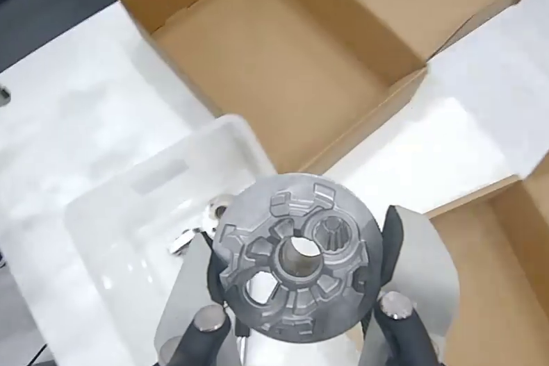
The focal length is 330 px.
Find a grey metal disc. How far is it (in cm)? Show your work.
Location: (324, 286)
Edges: (281, 175), (319, 340)
Size in the image = sqrt((319 - 281)**2 + (340 - 175)**2) = 169 px
Real size ~ 5.9 cm
Distance from the camera = focal length * real size / size in the image = 330 * 5.9 / 169 = 11.5 cm
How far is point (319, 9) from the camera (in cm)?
45.2
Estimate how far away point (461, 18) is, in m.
0.42
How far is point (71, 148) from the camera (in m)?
0.42
